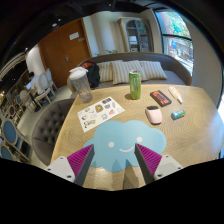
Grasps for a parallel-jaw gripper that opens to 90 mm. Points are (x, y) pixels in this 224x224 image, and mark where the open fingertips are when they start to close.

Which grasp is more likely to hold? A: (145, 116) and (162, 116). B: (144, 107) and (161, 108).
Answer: A

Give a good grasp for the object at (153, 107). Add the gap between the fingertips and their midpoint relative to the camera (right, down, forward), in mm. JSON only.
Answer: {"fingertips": [[143, 113], [162, 115]], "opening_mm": 88, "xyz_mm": [183, 12, 359]}

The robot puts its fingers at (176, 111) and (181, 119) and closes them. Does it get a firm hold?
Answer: Yes

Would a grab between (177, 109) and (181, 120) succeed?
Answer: Yes

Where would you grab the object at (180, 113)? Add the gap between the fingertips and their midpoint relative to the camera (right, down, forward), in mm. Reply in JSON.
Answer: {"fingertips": [[175, 111], [181, 119]], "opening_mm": 58, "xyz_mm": [313, 17, 323]}

